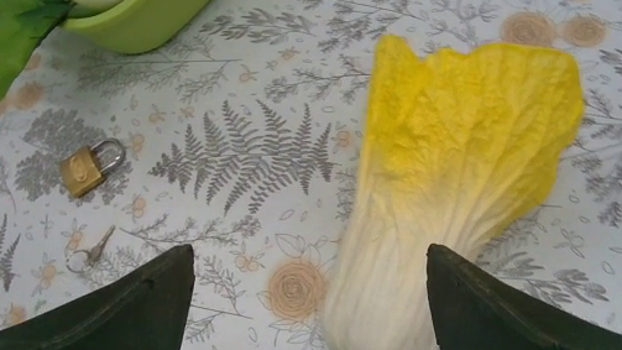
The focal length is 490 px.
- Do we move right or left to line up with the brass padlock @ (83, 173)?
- Left
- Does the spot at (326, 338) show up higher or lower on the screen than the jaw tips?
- Lower
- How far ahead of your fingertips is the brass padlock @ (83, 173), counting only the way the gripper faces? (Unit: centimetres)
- 19.4 centimetres
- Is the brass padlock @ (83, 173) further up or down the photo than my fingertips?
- Up
